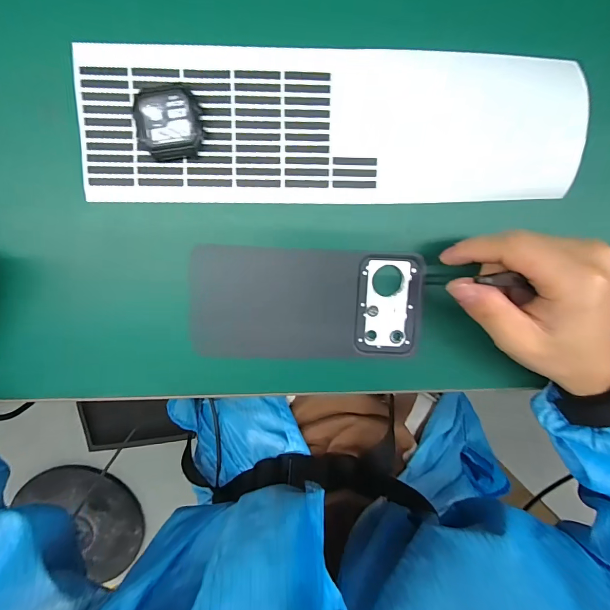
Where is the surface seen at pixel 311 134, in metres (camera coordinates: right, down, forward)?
(0.005, -0.112, 0.237)

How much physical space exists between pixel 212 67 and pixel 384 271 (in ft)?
0.559

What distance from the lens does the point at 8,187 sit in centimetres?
24.6

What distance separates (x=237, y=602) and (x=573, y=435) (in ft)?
0.755

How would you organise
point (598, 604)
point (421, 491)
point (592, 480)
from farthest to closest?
point (421, 491) → point (592, 480) → point (598, 604)

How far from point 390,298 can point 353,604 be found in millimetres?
179

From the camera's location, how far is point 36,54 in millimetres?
248

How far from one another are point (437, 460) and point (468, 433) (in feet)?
0.300

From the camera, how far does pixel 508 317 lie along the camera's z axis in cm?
19.9

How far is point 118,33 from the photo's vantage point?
0.278 m

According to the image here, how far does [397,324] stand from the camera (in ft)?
0.833

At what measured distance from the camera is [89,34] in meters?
0.265

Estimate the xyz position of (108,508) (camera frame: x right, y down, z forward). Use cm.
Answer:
(-56.0, 57.9, 103.4)

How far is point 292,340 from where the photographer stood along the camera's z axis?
10.39 inches

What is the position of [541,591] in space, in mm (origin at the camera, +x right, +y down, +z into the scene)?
(136, 164, 208)

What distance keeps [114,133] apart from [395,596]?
1.052 feet

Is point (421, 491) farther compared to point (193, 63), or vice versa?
point (421, 491)

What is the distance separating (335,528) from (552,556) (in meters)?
0.144

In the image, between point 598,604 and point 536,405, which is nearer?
point 598,604

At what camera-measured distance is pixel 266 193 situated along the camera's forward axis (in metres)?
0.241

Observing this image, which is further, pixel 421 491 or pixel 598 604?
pixel 421 491

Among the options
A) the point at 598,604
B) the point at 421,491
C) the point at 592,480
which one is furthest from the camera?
the point at 421,491

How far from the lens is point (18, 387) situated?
0.864 ft
